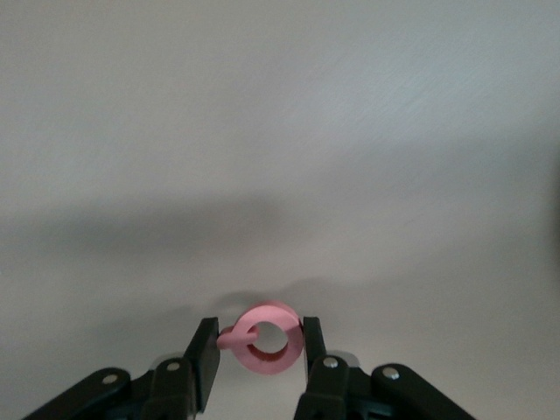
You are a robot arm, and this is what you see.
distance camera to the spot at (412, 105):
18.2 cm
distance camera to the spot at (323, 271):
19.2 cm
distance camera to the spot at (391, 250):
19.2 cm
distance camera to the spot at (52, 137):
17.7 cm
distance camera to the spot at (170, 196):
18.4 cm
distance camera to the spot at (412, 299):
19.6 cm
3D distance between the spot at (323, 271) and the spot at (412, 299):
5.5 cm
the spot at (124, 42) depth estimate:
17.3 cm
